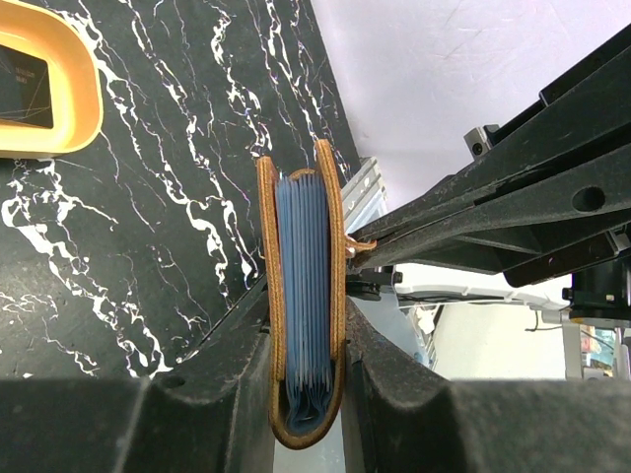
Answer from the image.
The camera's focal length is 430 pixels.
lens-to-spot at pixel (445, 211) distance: 6.0 inches.
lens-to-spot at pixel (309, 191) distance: 4.2 inches.
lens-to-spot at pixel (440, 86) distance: 26.4 inches.
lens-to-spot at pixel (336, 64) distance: 28.1 inches.
